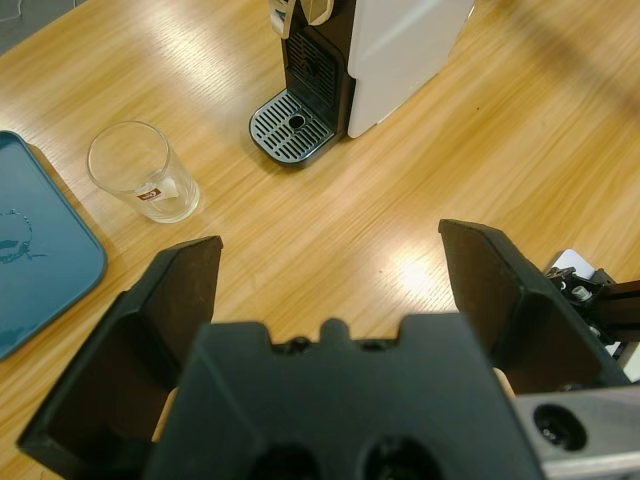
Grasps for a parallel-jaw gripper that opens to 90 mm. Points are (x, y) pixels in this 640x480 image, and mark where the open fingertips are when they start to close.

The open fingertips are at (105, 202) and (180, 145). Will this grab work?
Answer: Yes

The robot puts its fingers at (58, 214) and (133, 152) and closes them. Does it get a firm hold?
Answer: No

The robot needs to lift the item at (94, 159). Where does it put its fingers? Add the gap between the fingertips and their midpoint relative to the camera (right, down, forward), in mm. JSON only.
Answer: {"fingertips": [[106, 204], [180, 144]], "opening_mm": 90, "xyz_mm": [-176, -83, 288]}

